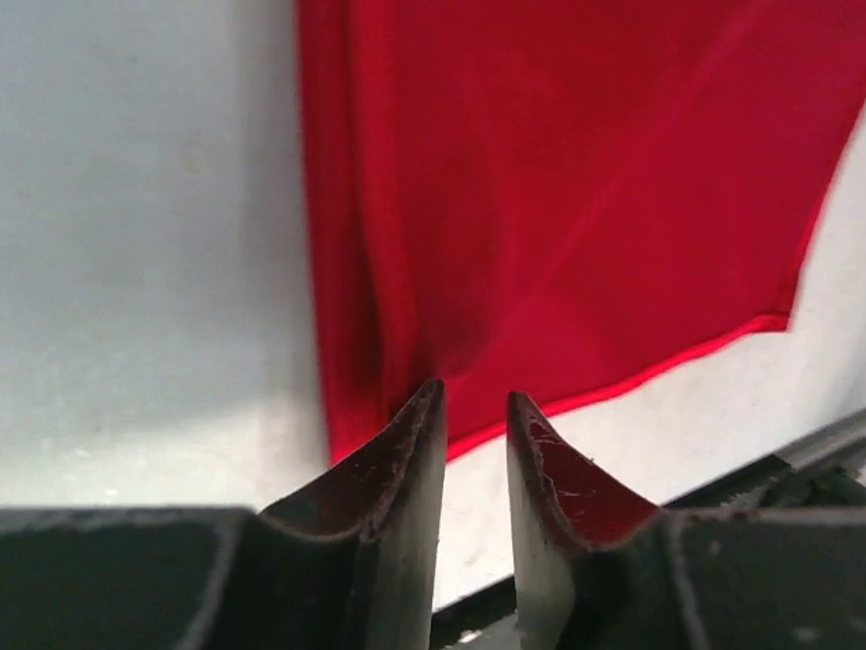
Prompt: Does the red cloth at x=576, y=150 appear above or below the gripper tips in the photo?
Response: The red cloth at x=576, y=150 appears above the gripper tips in the photo.

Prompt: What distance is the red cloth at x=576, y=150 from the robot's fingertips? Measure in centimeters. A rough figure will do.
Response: About 7 centimetres straight-line.

